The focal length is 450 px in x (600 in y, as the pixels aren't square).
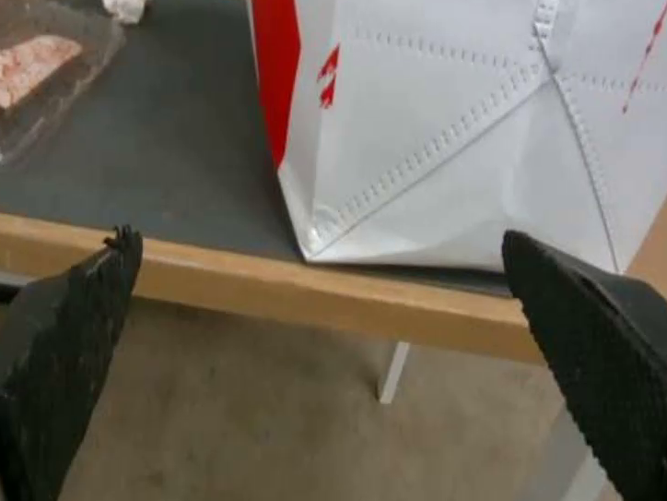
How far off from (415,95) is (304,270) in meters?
0.088

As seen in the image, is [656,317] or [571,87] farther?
[571,87]

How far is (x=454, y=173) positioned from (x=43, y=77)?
29.2 centimetres

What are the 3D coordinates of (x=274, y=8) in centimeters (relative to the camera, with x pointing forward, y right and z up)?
(22.5, -3.0, 9.2)

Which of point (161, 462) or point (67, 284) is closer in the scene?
point (67, 284)

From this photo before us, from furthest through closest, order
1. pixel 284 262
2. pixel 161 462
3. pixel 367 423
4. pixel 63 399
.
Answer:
pixel 367 423
pixel 161 462
pixel 284 262
pixel 63 399

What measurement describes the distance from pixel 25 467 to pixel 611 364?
104mm

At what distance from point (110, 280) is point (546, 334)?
102 mm

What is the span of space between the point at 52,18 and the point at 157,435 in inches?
31.26

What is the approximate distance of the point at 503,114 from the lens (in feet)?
0.719

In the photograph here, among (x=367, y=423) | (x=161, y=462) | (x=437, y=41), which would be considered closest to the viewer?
(x=437, y=41)

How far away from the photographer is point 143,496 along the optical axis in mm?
918

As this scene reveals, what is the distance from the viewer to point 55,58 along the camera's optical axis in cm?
33.6

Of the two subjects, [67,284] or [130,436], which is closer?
[67,284]

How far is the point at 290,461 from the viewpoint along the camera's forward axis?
105.0 cm

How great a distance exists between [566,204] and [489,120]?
0.061m

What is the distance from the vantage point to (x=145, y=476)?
0.945 metres

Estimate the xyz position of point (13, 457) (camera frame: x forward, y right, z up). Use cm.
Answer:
(6.7, -5.1, -2.5)

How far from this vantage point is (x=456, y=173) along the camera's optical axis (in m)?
0.230

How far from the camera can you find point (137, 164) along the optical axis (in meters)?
0.282

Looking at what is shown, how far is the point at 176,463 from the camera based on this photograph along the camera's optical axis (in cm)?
97.9

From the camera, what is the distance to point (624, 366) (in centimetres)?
8.6

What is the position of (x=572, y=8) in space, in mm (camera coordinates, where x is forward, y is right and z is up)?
(202, 102, 78)
